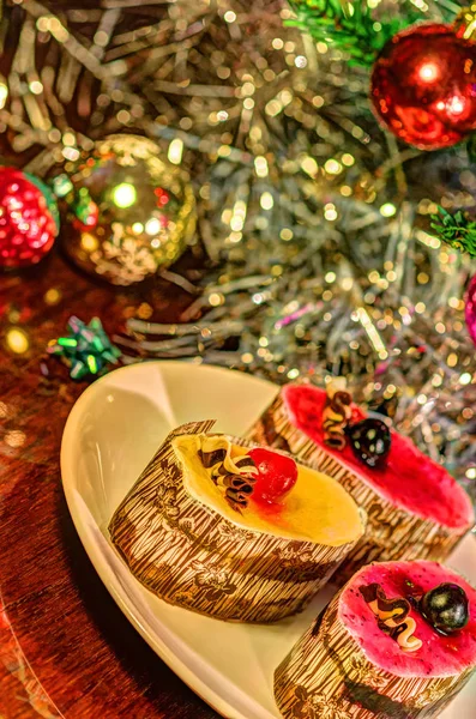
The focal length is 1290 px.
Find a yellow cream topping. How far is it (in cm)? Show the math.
Location: (283, 518)
Endpoints: (175, 453), (362, 532)
Span in the image = √((362 - 175)² + (532 - 453)²) = 203 px
Actual span ≈ 6.5 cm
Distance from the camera = focal length × actual span / span in the image = 1290 × 6.5 / 203 = 41.3 cm
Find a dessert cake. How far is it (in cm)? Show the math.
Location: (234, 527)
Endpoints: (116, 511), (351, 544)
Span in the image = √((351 - 116)² + (544 - 511)²) = 237 px
Actual span ≈ 7.4 cm
Distance from the camera = focal length × actual span / span in the image = 1290 × 7.4 / 237 = 40.3 cm
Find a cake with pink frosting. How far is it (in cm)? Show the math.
Location: (372, 473)
Endpoints: (281, 392), (453, 548)
Span in the image = √((453 - 281)² + (548 - 392)²) = 232 px
Actual span ≈ 8.3 cm
Distance from the camera = focal length × actual span / span in the image = 1290 × 8.3 / 232 = 46.2 cm
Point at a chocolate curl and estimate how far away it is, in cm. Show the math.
Location: (337, 414)
Endpoints: (335, 448), (339, 378)
Span in the image = √((339 - 335)² + (448 - 378)²) = 70 px
Actual span ≈ 2.5 cm
Distance from the camera = focal length × actual span / span in the image = 1290 × 2.5 / 70 = 46.1 cm
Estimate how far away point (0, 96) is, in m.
0.557
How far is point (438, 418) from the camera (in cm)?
53.9
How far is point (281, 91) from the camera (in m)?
0.557
